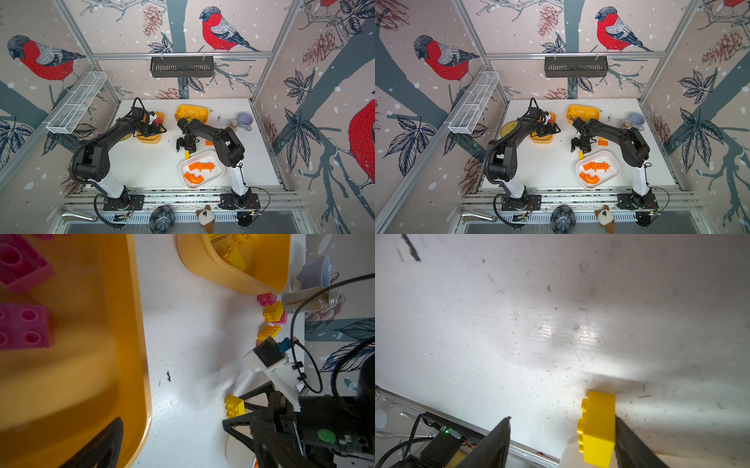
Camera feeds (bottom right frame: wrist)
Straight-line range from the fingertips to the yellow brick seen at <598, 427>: 2.6 cm.
